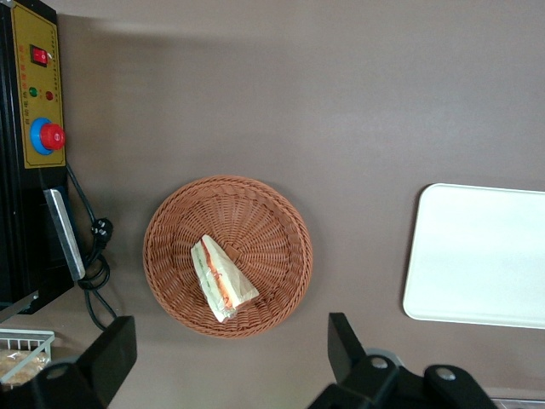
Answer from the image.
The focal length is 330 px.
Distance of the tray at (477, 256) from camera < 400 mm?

no

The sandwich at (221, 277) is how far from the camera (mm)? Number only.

540

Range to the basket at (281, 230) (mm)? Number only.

606

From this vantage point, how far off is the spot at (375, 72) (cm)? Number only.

56.4

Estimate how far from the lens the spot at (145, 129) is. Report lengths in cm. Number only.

58.7

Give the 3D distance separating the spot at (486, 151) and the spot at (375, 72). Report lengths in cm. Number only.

24.5

